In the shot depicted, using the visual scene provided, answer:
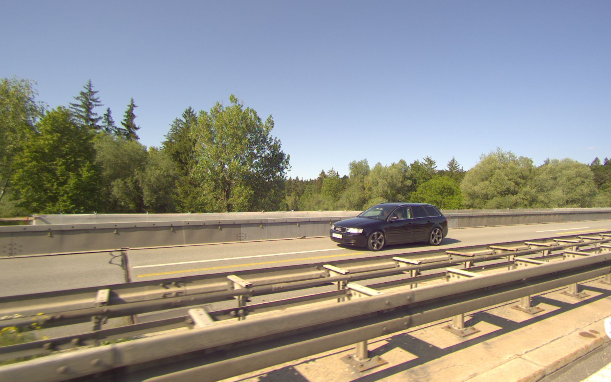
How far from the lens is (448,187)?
7084 centimetres

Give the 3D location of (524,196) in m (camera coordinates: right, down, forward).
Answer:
(37.34, 0.97, 55.09)

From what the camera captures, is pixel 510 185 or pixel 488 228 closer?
pixel 488 228

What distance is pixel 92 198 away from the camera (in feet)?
56.0

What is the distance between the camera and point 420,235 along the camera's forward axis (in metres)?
10.8

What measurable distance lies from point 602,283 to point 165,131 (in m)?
76.1

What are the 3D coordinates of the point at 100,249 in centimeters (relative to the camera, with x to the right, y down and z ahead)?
(-566, 155, 894)

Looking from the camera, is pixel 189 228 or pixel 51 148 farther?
pixel 51 148

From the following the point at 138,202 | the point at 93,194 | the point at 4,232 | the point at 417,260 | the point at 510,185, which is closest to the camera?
the point at 417,260

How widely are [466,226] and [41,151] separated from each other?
19.1 metres

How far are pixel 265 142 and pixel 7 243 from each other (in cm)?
4006

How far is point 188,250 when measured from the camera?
8880 mm

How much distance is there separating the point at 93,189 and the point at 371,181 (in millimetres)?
65331

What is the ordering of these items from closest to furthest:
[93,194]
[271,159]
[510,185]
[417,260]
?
[417,260], [93,194], [271,159], [510,185]

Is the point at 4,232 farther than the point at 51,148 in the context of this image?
No

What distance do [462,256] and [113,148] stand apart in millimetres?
31610

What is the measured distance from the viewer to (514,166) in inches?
2310

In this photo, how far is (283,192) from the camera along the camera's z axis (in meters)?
49.0

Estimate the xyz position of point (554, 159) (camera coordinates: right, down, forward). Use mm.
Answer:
(43517, -5320, 56438)

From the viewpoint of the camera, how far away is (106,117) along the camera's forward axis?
53.8 metres

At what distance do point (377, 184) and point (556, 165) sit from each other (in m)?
32.3

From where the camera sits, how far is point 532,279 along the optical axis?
11.6ft

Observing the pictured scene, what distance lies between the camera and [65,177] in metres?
15.3
